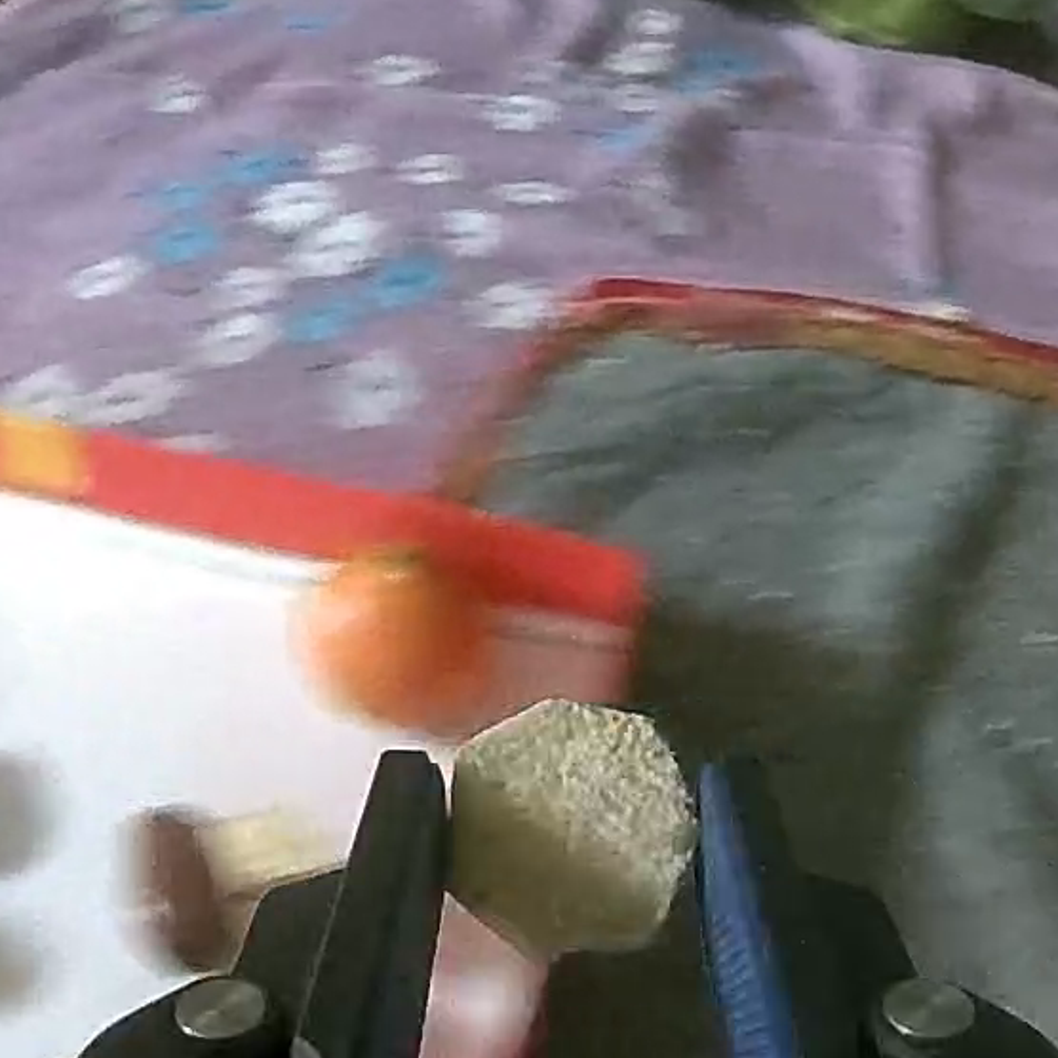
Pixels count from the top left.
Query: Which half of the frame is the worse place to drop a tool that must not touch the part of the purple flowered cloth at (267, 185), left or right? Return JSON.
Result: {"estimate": "left"}
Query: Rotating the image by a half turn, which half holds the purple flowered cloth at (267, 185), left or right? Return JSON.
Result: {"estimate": "right"}
